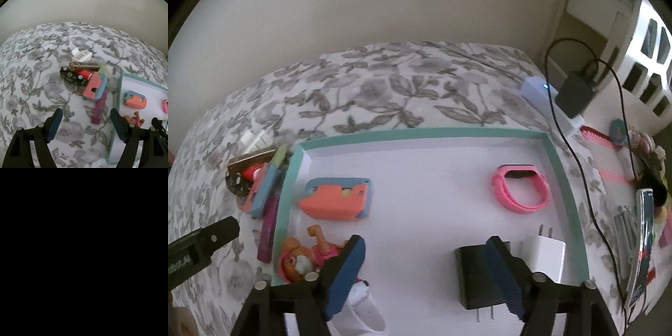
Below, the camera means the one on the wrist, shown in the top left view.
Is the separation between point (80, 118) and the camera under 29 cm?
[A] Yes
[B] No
A

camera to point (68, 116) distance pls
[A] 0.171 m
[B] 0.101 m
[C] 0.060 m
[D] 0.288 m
A

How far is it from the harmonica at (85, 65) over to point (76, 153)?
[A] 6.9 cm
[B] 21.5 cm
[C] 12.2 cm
B

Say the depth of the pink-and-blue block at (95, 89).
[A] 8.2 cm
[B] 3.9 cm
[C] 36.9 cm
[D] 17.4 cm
D

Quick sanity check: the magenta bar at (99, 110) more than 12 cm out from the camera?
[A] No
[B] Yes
B

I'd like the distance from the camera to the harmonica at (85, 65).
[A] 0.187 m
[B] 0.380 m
A

